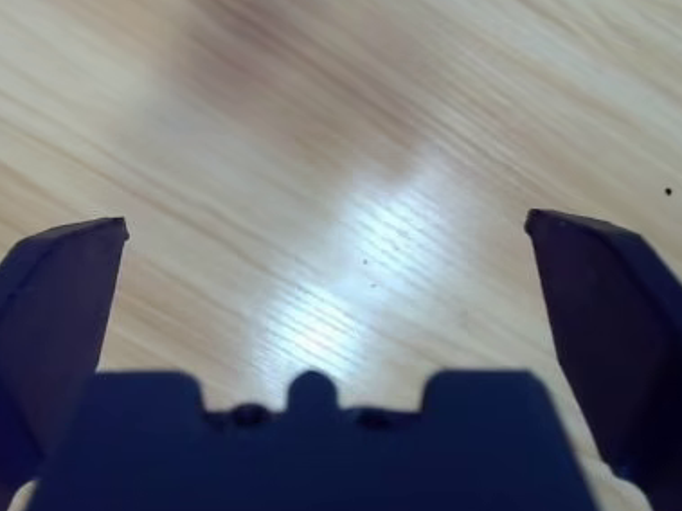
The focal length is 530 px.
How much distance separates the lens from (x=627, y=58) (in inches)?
8.71

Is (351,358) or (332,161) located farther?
(351,358)

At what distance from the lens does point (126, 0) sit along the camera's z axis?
0.208 m

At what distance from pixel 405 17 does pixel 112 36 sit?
11.9cm

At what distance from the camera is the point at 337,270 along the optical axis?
239 millimetres

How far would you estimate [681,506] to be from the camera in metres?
0.078

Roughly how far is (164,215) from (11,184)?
0.067 m

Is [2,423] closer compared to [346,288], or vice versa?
[2,423]

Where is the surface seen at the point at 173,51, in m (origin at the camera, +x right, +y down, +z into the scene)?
(-0.068, -0.084, 0.213)

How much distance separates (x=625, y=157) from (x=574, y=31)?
0.057 meters

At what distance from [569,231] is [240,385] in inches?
7.35

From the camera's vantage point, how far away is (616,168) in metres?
0.232

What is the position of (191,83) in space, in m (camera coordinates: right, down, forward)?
(-0.062, -0.071, 0.217)

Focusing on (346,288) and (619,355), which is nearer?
(619,355)

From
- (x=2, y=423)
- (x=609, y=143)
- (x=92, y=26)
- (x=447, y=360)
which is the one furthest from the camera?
(x=447, y=360)

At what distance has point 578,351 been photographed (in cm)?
10.0

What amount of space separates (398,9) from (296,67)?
0.152ft

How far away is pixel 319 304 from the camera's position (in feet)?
0.798

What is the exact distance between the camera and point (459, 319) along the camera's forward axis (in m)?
0.247

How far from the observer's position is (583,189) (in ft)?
0.768

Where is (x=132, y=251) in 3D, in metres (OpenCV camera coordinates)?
(-0.093, -0.002, 0.234)

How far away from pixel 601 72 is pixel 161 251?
20.0 cm

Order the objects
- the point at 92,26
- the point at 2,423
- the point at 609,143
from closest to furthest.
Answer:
1. the point at 2,423
2. the point at 92,26
3. the point at 609,143
